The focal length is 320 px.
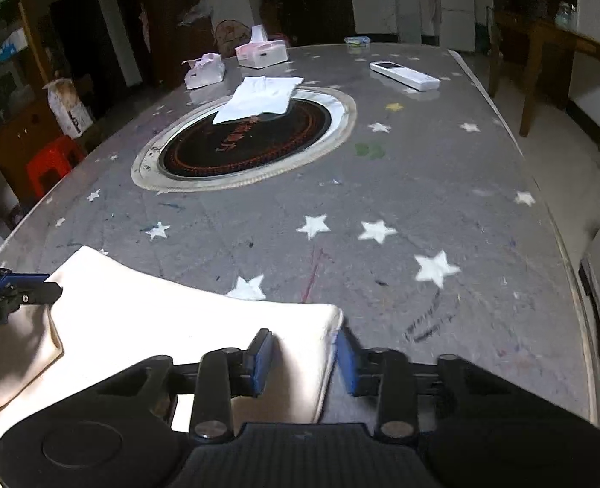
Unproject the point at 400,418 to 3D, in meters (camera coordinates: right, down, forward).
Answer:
(0.022, 0.037, 0.058)

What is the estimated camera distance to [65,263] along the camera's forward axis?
0.815ft

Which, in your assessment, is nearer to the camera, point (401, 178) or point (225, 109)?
point (401, 178)

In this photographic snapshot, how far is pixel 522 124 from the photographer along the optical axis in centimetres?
155.2

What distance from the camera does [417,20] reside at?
3351 mm

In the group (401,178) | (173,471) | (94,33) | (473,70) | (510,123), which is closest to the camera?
(173,471)

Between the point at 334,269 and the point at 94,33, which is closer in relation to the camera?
the point at 334,269

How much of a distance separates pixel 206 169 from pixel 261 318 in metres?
0.223

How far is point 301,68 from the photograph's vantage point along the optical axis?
1.970 feet

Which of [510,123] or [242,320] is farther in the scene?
[510,123]

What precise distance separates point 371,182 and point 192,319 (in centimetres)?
18.2

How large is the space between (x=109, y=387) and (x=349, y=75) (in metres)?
0.583

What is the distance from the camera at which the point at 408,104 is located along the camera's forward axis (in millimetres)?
387

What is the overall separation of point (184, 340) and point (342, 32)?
15.879 feet

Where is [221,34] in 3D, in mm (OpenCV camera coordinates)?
(-1010, -2720, 3365)

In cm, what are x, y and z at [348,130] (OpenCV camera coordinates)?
(5.5, -13.3, 35.0)

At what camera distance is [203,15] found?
3.129 m

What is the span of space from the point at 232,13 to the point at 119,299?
4277mm

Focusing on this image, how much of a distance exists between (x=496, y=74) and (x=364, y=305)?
2.784m

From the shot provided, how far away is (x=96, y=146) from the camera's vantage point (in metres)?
1.885

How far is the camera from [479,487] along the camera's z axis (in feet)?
0.107

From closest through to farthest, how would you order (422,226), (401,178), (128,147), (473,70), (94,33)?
(422,226), (401,178), (128,147), (473,70), (94,33)

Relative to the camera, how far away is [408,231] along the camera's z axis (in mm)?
221
